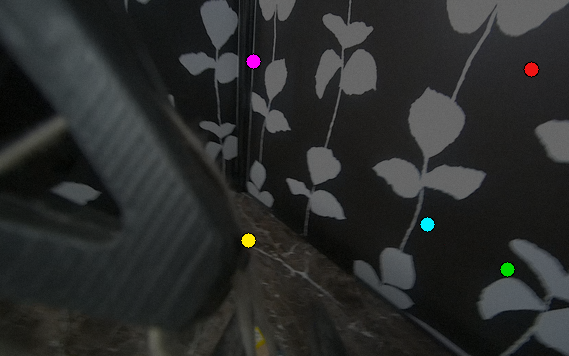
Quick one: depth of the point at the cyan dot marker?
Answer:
445 mm.
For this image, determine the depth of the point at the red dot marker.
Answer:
310 mm.
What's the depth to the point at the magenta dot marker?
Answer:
659 mm.
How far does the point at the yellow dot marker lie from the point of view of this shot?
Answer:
604 mm.
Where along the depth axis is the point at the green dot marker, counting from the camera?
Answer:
377 mm.
